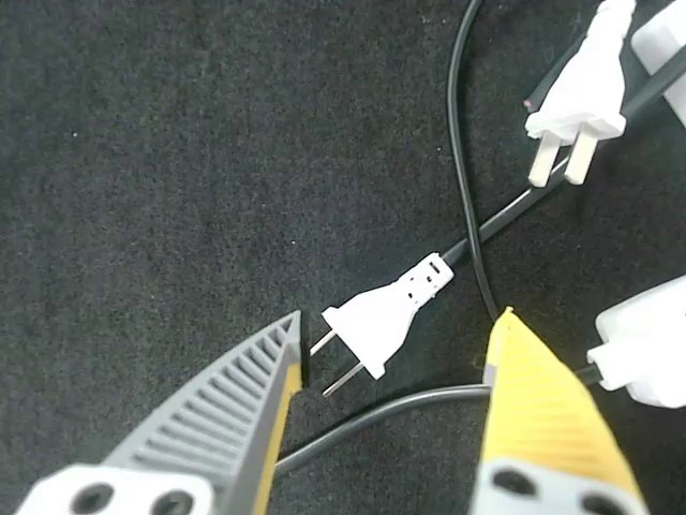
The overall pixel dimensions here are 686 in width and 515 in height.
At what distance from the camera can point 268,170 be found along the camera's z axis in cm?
14.8

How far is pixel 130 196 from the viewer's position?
0.151 m

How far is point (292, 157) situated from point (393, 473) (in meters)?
0.103

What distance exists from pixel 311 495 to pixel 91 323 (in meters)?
0.088

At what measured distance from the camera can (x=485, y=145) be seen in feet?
0.476

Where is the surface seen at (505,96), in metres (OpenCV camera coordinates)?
(0.051, -0.046, 0.144)

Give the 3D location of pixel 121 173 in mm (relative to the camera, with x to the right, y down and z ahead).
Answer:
(-64, -24, 150)

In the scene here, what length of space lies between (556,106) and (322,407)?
110 millimetres

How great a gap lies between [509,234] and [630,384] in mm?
52

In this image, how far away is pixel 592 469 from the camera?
3.33 inches

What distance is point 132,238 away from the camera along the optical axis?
15.1cm

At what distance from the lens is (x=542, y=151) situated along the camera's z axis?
13.7cm

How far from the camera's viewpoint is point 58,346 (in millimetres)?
155

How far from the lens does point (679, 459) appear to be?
0.149 metres

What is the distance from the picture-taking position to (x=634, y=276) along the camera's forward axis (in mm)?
146

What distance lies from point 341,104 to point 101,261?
0.088 m

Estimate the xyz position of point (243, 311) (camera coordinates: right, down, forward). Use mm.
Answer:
(-27, 19, 152)

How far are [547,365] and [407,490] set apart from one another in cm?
6.7
